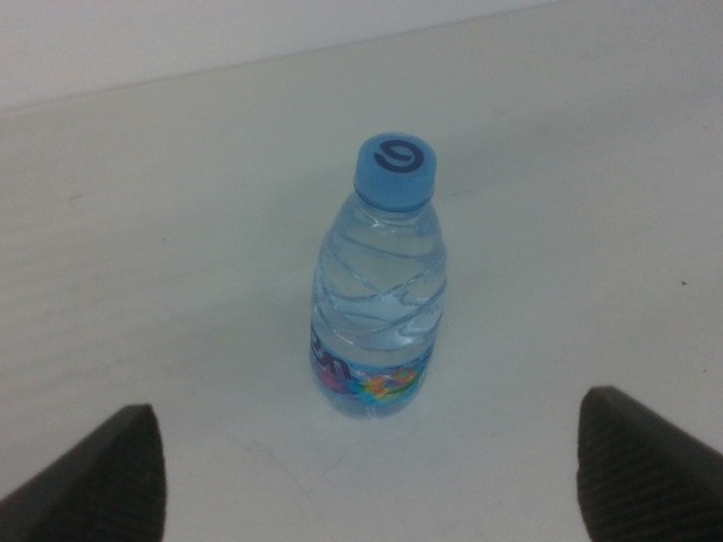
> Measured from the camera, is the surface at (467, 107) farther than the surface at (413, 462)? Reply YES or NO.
YES
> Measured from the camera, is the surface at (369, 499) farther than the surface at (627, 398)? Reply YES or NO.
YES
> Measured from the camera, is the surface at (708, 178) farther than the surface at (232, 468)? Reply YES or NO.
YES
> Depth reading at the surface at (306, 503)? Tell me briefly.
I'd say 34.5 cm.
